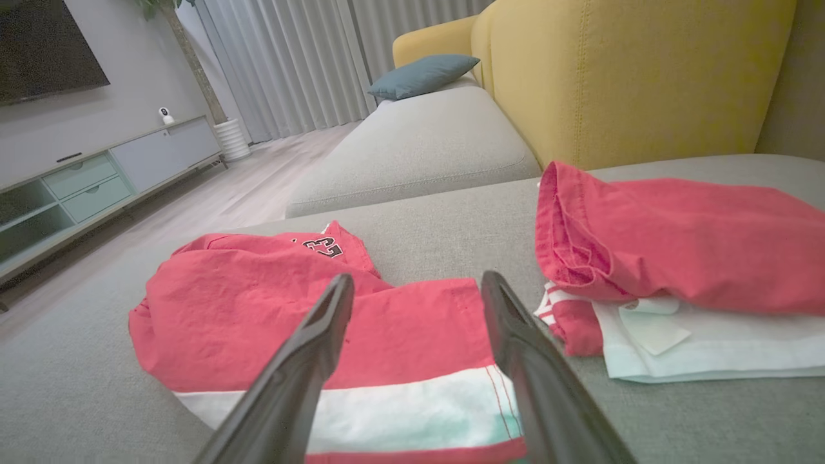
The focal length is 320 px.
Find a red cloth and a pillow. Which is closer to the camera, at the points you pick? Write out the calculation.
Red cloth: at (711, 243), depth ~ 17.9 cm
Pillow: at (416, 79), depth ~ 153.3 cm
Comparison: 17.9 < 153.3
Closer to the camera: red cloth
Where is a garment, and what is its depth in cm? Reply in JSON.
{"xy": [416, 403], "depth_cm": 16.8}
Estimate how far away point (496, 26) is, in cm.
110.2
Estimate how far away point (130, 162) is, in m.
2.089
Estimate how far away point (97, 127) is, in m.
2.164
